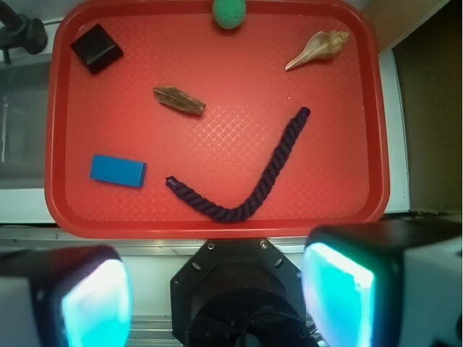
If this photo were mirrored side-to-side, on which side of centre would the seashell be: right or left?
left
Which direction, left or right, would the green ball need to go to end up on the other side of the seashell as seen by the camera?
right
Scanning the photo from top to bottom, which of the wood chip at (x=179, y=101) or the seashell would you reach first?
the seashell
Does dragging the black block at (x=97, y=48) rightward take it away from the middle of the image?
no
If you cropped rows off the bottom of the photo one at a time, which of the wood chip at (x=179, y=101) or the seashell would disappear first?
the wood chip
